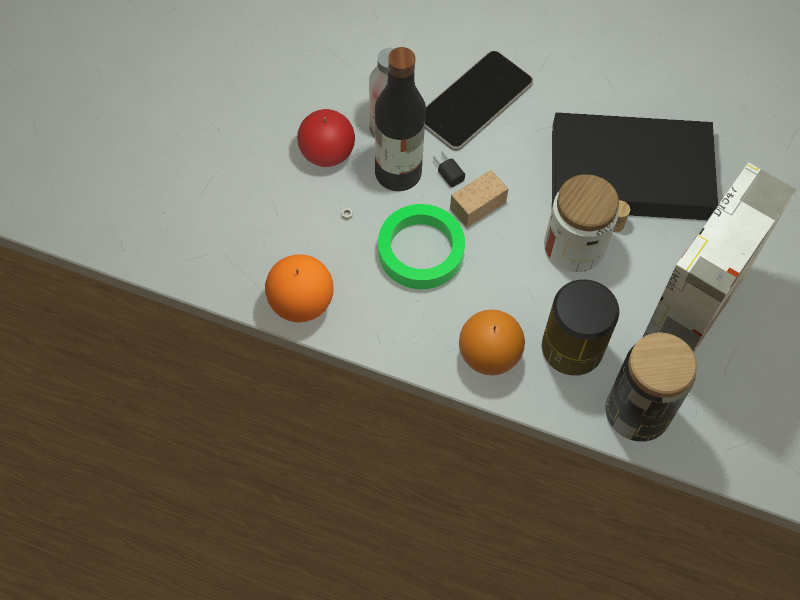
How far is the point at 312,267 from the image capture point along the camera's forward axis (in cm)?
140.0

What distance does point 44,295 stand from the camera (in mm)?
2313

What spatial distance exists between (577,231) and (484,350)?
178mm

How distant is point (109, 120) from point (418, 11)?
17.46 inches

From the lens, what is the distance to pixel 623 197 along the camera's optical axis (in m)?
1.494

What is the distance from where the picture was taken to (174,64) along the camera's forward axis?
161.3cm

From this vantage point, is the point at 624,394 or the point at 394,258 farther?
the point at 394,258

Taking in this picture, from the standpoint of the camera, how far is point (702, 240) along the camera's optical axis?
1270mm

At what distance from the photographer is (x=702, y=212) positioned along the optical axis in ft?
4.931

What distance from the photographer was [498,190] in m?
1.494

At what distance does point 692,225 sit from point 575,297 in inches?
10.21

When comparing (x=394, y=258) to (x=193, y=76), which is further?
(x=193, y=76)

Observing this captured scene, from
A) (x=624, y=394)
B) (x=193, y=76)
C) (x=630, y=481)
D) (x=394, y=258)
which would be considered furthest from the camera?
(x=630, y=481)

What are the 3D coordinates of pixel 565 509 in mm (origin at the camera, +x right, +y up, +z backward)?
(293, -371, -2143)

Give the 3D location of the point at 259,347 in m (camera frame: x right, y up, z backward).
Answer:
(-0.264, -0.089, -2.272)

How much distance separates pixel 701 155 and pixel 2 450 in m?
1.349

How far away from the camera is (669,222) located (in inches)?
59.75

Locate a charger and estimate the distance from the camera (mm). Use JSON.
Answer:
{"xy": [450, 171], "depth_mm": 1522}

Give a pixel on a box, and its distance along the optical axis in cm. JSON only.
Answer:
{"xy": [478, 198], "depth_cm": 148.8}
